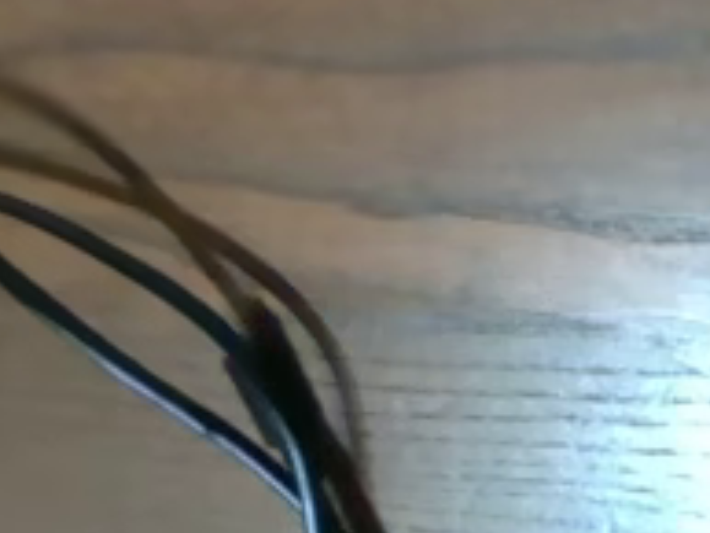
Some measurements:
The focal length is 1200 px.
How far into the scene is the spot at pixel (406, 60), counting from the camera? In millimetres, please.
203 millimetres
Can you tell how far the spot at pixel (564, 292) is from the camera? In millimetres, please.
203 millimetres
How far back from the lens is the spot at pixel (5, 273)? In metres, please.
0.271 metres
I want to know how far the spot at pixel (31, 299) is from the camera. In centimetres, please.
27.0 centimetres
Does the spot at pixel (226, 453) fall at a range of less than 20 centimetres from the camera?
No
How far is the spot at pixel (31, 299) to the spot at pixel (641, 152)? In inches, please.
5.7 inches
